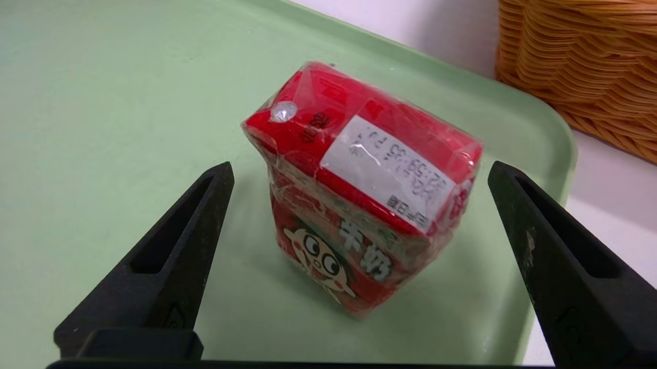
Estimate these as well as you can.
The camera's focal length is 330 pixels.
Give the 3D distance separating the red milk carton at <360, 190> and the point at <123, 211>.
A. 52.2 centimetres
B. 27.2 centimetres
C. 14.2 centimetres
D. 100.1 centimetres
C. 14.2 centimetres
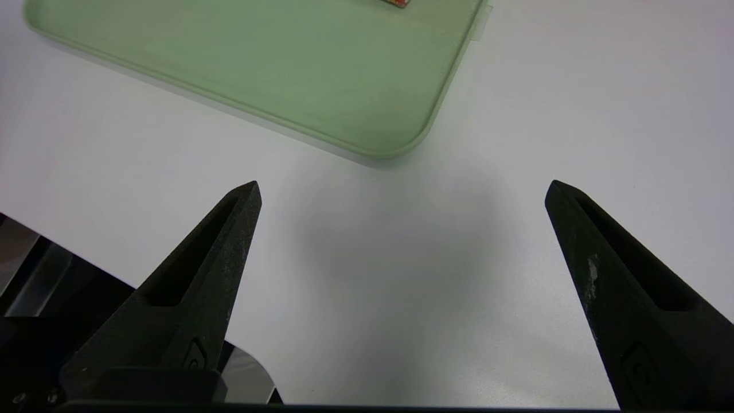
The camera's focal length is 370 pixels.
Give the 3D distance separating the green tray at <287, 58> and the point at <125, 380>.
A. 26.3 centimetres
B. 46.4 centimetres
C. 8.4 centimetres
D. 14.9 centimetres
A. 26.3 centimetres
